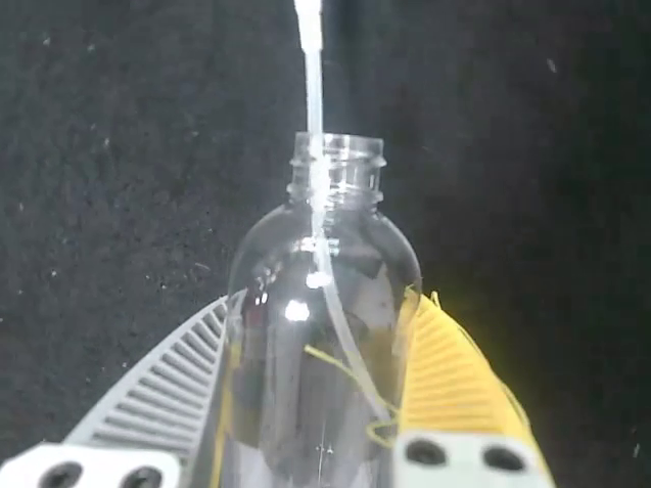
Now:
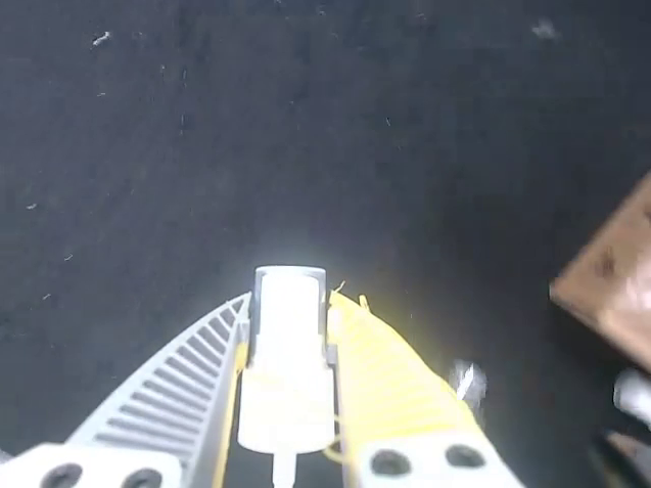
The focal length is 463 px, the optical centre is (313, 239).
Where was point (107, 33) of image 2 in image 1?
out of view
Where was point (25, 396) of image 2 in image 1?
out of view
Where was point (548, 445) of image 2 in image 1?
out of view
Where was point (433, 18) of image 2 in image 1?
out of view
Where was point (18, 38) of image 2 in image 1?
out of view
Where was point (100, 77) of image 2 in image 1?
out of view
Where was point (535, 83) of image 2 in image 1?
out of view
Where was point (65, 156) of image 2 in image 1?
out of view
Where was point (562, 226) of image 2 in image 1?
out of view
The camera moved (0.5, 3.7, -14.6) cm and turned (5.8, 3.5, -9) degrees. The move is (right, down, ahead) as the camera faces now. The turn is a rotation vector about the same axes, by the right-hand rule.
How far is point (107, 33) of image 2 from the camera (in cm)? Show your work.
Match in image 1: out of view, so can't triangulate
Depth by eye ≈ 25.7 cm
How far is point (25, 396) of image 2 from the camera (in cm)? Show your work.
Match in image 1: out of view, so can't triangulate
Depth by eye ≈ 29.0 cm
